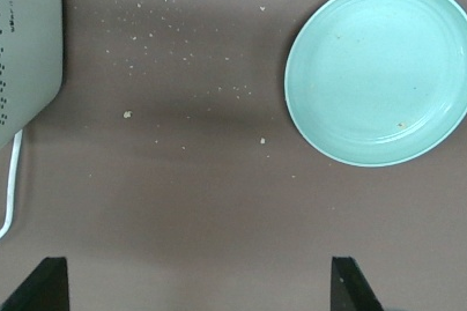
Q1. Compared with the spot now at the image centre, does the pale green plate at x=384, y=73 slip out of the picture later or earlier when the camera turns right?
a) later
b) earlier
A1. a

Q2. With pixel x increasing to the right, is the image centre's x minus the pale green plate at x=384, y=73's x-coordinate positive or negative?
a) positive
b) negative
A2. b

